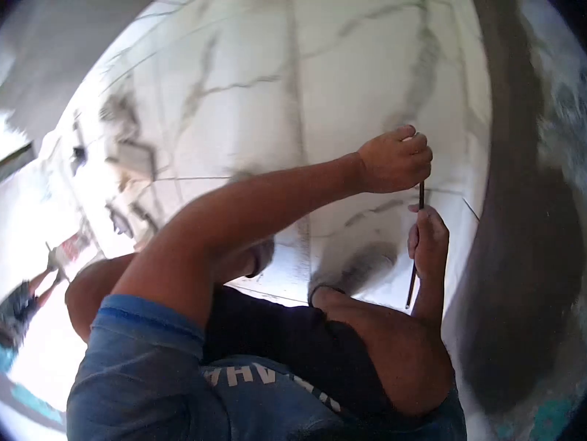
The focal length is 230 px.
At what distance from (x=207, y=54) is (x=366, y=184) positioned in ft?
1.516

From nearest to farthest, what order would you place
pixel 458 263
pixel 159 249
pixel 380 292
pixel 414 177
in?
1. pixel 159 249
2. pixel 414 177
3. pixel 458 263
4. pixel 380 292

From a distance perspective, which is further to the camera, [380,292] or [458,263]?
[380,292]

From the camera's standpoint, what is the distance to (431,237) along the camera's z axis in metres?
0.307

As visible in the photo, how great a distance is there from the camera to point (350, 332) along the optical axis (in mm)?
271

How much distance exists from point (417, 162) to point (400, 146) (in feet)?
0.106

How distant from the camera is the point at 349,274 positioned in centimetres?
48.9

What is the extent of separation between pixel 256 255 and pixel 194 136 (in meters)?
0.341

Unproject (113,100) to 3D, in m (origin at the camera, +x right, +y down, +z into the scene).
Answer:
(-0.620, -0.426, 0.514)

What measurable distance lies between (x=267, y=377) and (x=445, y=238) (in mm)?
326

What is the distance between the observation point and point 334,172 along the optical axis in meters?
0.278

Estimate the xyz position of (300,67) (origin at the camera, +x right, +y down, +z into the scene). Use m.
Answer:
(0.016, -0.298, 0.368)

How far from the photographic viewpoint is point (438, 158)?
36.9 cm

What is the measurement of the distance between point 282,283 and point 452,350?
0.518m

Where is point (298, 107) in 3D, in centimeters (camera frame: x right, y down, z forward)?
(1.1, -22.3, 40.7)

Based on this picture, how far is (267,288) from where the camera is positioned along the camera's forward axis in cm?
71.4

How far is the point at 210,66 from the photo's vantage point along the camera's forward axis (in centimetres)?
40.5

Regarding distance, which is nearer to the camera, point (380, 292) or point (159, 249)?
point (159, 249)

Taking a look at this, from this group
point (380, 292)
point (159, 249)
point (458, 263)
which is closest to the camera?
point (159, 249)

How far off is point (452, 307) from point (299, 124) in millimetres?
519

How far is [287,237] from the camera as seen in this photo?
0.601 metres

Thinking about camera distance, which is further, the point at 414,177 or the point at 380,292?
the point at 380,292

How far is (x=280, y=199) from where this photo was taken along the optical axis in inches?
9.77
